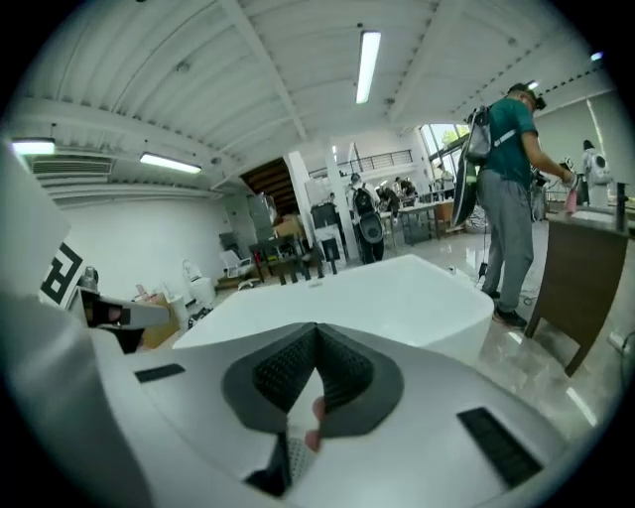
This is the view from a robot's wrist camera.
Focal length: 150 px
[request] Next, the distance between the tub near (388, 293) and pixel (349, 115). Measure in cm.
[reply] 340
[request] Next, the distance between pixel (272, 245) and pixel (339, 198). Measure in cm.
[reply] 168
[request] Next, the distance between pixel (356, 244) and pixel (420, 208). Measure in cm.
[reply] 150
